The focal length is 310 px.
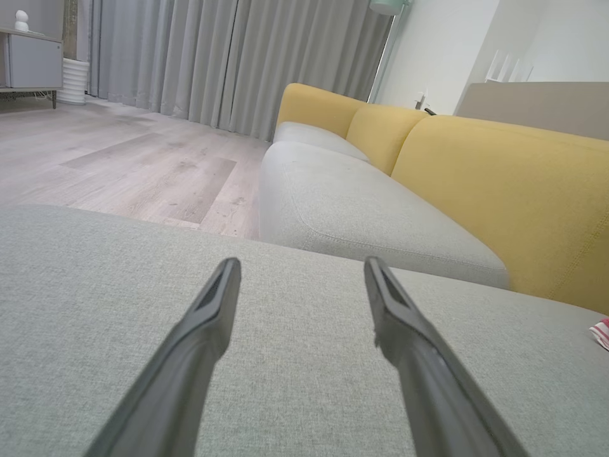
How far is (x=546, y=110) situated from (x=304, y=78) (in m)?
2.609

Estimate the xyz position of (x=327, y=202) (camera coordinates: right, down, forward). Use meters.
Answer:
(0.052, -0.059, 0.723)

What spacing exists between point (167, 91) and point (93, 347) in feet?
11.977

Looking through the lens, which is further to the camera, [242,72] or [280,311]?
[242,72]

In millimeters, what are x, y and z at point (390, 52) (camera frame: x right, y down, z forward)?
(832, -1702, 3063)

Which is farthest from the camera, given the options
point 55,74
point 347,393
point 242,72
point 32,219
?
point 242,72

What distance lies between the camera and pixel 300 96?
2.663m

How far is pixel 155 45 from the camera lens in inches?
121.74

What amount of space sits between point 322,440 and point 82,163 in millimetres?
1723

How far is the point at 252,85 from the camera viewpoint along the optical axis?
3319 millimetres

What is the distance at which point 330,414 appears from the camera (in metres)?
0.195

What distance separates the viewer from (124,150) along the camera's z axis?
181.7 centimetres

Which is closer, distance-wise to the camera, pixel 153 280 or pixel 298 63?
pixel 153 280

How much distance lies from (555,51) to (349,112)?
1435 millimetres

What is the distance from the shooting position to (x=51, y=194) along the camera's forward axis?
1.112 meters

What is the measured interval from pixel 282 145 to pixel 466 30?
4.498ft

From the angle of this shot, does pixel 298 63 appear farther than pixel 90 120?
Yes

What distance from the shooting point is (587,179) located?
0.664 metres

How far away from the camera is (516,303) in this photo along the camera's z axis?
1.497 ft

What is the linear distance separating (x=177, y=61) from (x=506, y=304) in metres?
3.634

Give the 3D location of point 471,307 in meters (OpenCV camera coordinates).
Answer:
(0.208, 0.099, 0.384)

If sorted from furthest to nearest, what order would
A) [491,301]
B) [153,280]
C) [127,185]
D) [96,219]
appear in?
[127,185], [491,301], [96,219], [153,280]

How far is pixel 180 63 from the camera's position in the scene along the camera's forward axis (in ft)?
10.415
